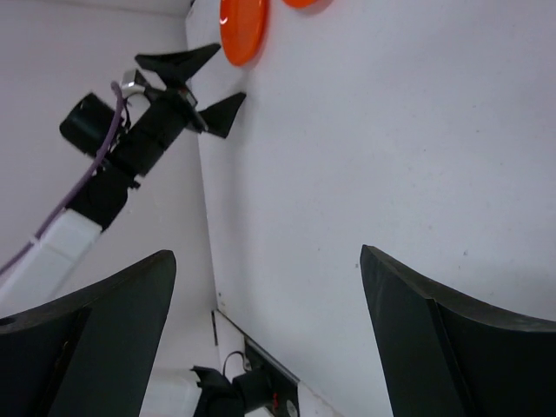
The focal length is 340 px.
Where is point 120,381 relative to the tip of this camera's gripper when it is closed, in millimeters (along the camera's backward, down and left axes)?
(52, 30, 40)

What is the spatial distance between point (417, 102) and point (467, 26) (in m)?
0.060

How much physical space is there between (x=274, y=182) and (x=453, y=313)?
0.438m

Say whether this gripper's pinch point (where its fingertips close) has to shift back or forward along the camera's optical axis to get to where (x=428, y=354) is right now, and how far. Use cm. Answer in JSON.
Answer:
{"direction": "back", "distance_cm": 6.7}

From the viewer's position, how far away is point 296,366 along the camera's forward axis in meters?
0.524

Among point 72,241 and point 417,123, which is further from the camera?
point 72,241

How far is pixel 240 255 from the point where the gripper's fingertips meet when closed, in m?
0.525

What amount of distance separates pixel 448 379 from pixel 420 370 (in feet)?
0.052

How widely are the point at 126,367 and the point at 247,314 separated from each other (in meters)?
0.599

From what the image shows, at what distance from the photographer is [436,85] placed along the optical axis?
259mm

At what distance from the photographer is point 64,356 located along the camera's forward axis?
0.073 m

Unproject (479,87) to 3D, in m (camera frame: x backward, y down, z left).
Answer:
(-0.232, -0.085, -0.136)

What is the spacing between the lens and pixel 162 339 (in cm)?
82.0

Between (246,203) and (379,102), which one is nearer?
(379,102)

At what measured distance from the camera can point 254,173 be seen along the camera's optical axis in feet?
1.835

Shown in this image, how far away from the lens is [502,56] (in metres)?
0.217

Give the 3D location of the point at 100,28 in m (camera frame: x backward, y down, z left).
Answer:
(-0.751, -0.405, 0.397)

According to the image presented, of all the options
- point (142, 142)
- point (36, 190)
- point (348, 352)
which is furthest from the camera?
point (36, 190)

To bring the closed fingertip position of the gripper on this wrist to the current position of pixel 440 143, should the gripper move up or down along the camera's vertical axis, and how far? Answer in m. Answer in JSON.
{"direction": "up", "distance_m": 0.071}

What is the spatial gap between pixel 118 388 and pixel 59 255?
385mm

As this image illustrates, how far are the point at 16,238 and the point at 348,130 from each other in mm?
700

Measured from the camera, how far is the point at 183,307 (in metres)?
0.843

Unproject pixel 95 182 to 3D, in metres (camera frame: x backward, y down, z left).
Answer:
(-0.416, -0.035, 0.224)

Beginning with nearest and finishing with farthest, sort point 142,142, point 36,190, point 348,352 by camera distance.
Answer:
1. point 348,352
2. point 142,142
3. point 36,190

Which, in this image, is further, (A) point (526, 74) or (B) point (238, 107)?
(B) point (238, 107)

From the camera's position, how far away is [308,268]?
0.455 metres

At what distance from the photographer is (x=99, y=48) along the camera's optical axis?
750mm
